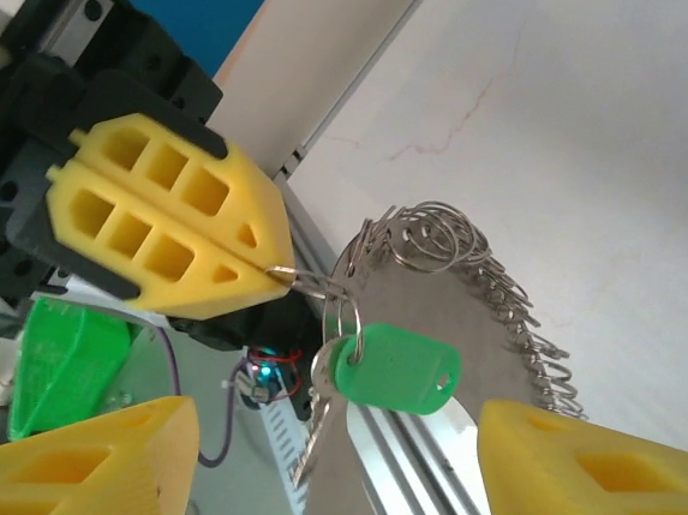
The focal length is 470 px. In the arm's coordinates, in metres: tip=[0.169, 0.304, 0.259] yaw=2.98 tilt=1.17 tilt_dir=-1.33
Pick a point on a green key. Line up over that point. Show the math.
Green key: pixel (396, 371)
Going straight down, the gripper lands at: (654, 496)
Error right in the image ≈ -0.012 m
Error up in the image ≈ 0.021 m
Image right, in the arm's axes = (cos(yaw), sin(yaw)) = (cos(2.98), sin(2.98)) = (-0.987, 0.161)
Image up, in the arm's axes = (-sin(yaw), cos(yaw)) = (-0.161, -0.987)
Move = error right · image right + error up · image up = -0.012 · (-0.987, 0.161) + 0.021 · (-0.161, -0.987) = (0.008, -0.023) m
New position = tip + move = (0.169, 0.304) + (0.008, -0.023) = (0.177, 0.281) m
Distance to move = √(0.008² + (-0.023)²) = 0.024 m
Already lined up (within 0.02 m)? 0.024 ≥ 0.02, so no
